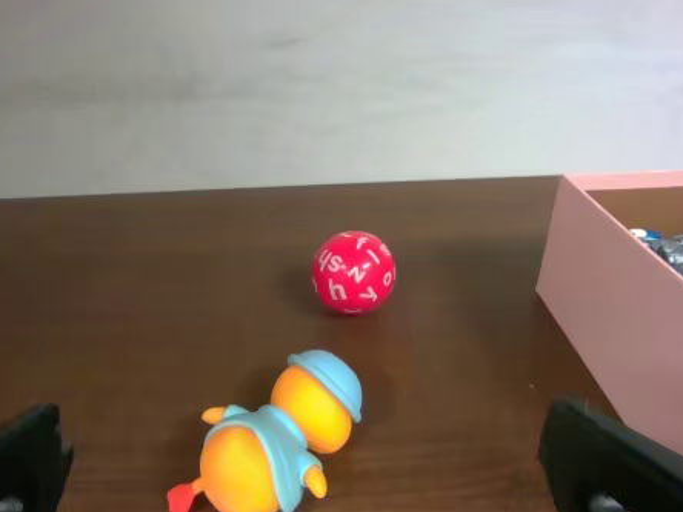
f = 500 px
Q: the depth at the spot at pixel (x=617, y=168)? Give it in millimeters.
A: 649
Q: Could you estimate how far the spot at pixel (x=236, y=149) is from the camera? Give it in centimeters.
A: 61.4
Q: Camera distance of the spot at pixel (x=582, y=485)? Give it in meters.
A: 0.086
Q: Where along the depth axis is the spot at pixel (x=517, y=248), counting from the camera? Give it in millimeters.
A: 493
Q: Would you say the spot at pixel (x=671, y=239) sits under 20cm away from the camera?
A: nope
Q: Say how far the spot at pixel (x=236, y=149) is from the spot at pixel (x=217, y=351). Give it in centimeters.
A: 32.0
